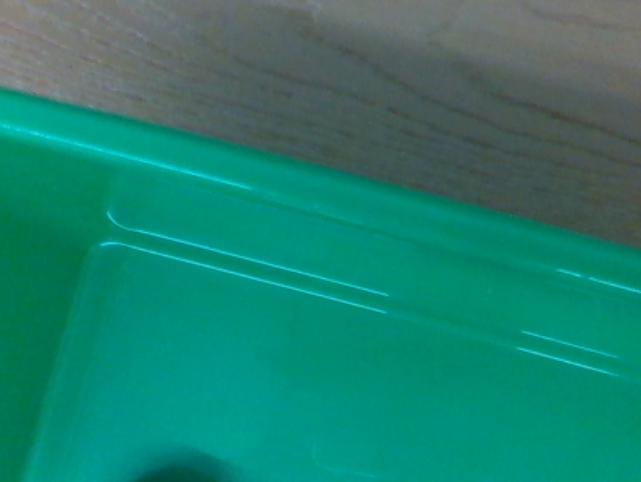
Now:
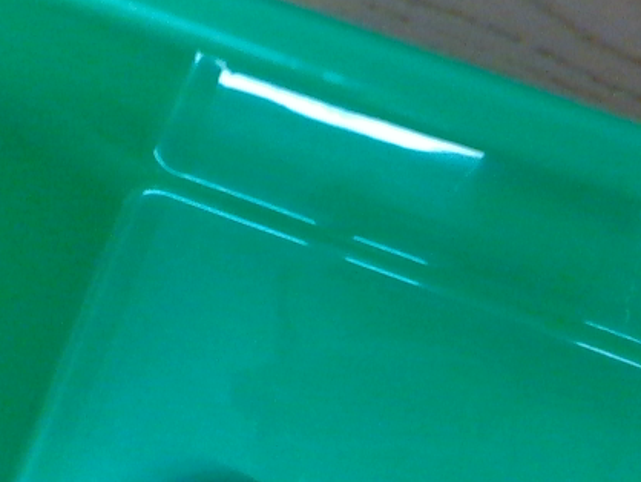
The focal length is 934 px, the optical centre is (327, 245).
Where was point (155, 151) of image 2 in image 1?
[108, 214]
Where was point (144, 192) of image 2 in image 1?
[103, 244]
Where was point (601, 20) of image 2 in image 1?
[433, 83]
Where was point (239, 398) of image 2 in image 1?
[189, 392]
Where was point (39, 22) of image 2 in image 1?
[12, 150]
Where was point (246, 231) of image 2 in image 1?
[182, 265]
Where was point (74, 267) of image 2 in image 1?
[54, 306]
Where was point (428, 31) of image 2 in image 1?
[306, 102]
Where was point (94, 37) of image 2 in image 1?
[49, 157]
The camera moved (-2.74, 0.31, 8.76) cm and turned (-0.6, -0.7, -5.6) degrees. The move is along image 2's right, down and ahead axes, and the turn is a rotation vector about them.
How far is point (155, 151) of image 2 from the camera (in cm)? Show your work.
Match in image 1: (108, 214)
Lens distortion: small
Without the rotation = (108, 214) rotated by (0.6, 0.7, 5.6) degrees = (124, 184)
Parallax in y = 184 - 151 = 33 px
Pixels from centre = 184 - 245 = -61 px
Depth = (focal length · move down - pixels from centre · move ahead) / parallax = (934 · 0.31 - (-61) · 8.76) / 33 = (289.54 - (-534.36)) / 33 = 823.9 / 33 = 25.0 cm
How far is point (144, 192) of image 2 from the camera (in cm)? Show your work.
Match in image 1: (103, 244)
Lens distortion: small
Without the rotation = (103, 244) rotated by (0.6, 0.7, 5.6) degrees = (117, 213)
Parallax in x = 117 - 144 = -27 px
Pixels from centre = 117 - 327 = -210 px
Depth = (focal length · move right - pixels from centre · move ahead) / parallax = (934 · (-2.74) - (-210) · 8.76) / (-27) = (-2559.16 - (-1839.6)) / (-27) = -719.56 / (-27) = 26.7 cm
